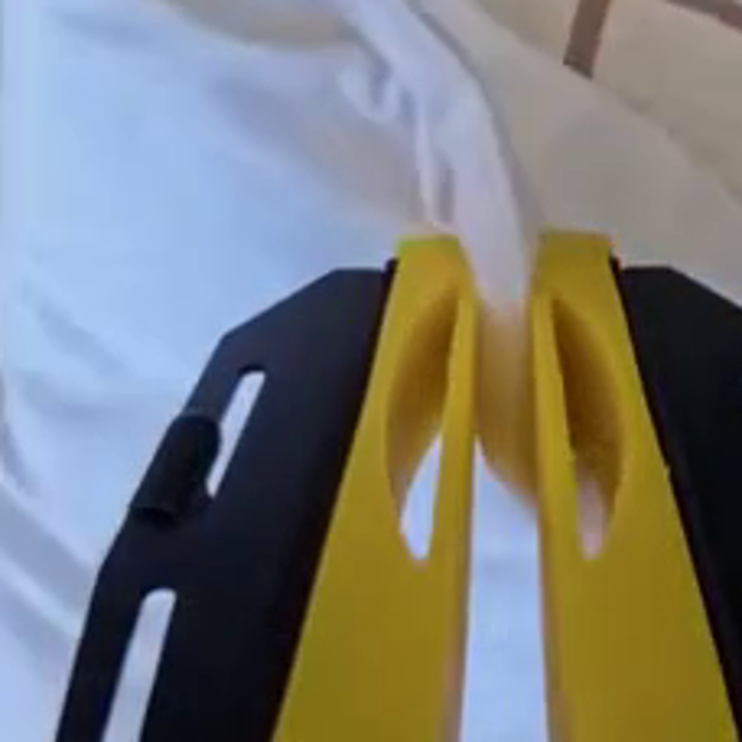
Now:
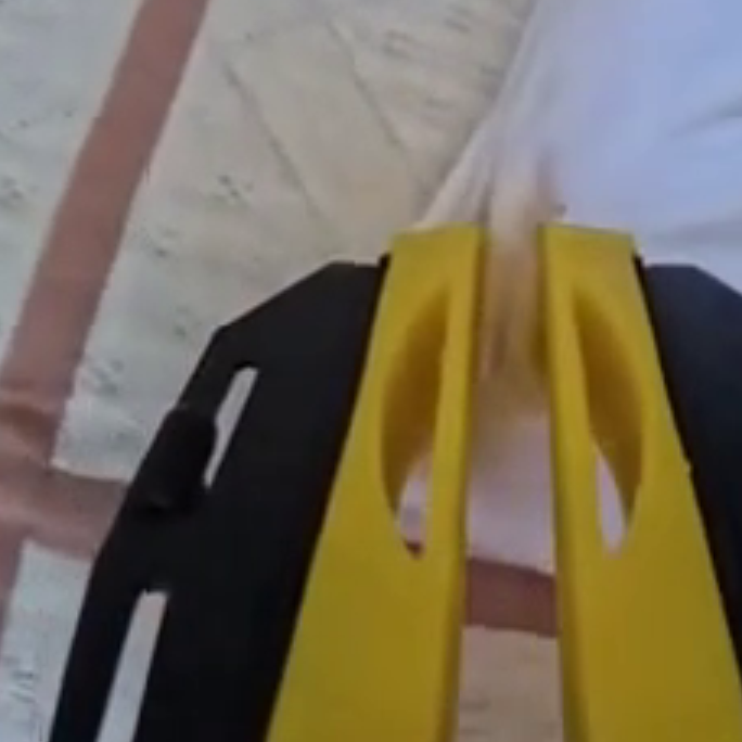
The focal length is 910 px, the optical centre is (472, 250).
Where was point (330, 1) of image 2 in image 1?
[19, 427]
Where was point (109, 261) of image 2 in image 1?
out of view
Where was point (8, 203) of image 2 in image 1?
out of view
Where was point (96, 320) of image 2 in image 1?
out of view
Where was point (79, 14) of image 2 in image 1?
out of view
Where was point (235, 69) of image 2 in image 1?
out of view
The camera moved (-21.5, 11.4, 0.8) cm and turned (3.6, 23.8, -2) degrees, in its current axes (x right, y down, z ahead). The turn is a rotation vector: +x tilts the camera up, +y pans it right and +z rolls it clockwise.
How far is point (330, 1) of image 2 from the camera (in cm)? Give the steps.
Match in image 1: (19, 427)
Lens distortion: too large to triangulate
Depth by eye ≈ 17.5 cm
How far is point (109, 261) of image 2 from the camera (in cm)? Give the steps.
Match in image 1: out of view, so can't triangulate
Depth by eye ≈ 13.7 cm
